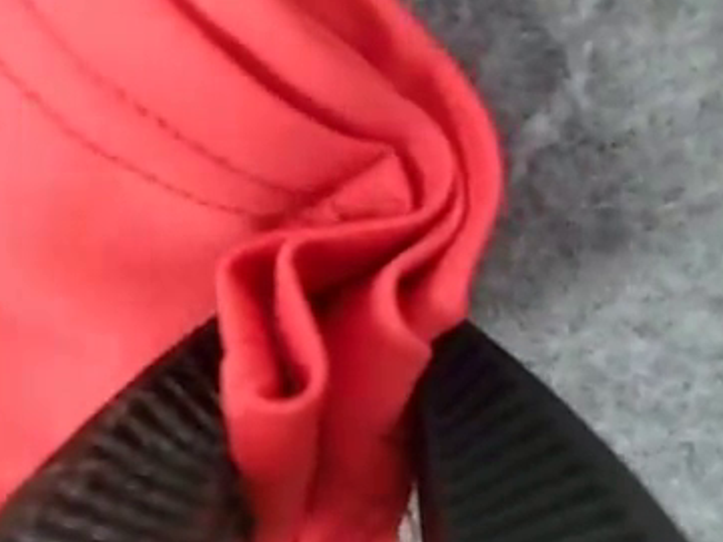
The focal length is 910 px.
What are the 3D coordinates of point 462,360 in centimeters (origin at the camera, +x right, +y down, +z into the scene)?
(1.3, 1.1, 11.6)

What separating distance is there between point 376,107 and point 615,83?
1.18 inches

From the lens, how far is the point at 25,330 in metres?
0.133

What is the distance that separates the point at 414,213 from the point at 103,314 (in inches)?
1.89

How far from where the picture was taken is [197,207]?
0.119m

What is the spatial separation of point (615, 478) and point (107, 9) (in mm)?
79

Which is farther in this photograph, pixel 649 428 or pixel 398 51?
pixel 649 428

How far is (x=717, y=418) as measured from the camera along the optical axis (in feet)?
0.409

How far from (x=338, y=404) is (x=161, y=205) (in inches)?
1.37

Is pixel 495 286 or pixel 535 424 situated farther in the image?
pixel 495 286

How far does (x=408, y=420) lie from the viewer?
4.56 inches

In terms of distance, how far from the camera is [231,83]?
0.361 ft

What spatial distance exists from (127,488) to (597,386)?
6.4 centimetres

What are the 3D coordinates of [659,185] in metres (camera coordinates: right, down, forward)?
(0.038, -0.011, 0.114)

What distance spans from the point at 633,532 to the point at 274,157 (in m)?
0.059

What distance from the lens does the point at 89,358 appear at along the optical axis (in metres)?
0.133

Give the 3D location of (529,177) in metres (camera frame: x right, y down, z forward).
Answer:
(0.022, -0.012, 0.117)

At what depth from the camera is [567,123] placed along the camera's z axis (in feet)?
0.373

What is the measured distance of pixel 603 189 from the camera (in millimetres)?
116

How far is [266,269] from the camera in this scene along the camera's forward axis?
11.2 cm
